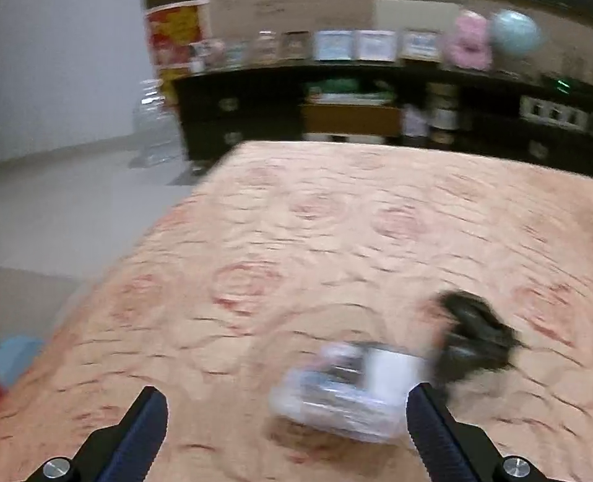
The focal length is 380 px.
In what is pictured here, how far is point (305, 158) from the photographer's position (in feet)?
1.85

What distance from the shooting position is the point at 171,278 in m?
0.34

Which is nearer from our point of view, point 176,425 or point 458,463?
point 458,463

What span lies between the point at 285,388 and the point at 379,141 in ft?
4.22

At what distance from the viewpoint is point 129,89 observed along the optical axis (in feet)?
6.43

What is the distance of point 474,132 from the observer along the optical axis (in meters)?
1.14

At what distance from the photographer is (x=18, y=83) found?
82.56 inches

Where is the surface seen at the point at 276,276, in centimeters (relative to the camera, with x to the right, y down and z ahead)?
(-1.7, 3.1, 32.7)

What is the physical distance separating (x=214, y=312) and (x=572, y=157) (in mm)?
1287

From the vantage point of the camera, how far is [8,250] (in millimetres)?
1333

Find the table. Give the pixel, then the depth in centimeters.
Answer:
(353, 235), 37.4 centimeters

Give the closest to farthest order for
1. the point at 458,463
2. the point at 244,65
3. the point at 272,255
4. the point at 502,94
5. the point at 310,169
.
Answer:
the point at 458,463
the point at 272,255
the point at 310,169
the point at 502,94
the point at 244,65

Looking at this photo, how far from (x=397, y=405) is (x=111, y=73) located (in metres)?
2.35

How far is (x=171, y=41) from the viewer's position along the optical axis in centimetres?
170.4

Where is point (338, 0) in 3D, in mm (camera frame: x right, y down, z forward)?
(186, -1072, 1439)

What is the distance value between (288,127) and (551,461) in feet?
4.50

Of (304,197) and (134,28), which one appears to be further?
(134,28)

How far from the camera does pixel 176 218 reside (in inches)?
17.20
